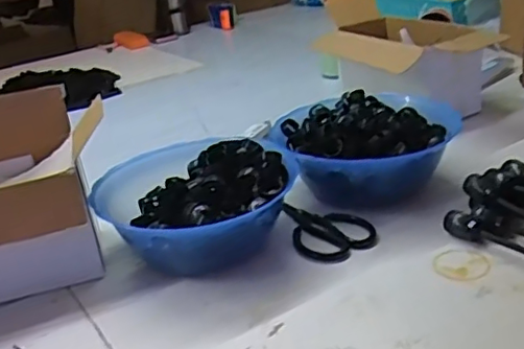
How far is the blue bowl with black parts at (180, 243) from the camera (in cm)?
72.8
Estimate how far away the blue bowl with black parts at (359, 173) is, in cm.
82.5
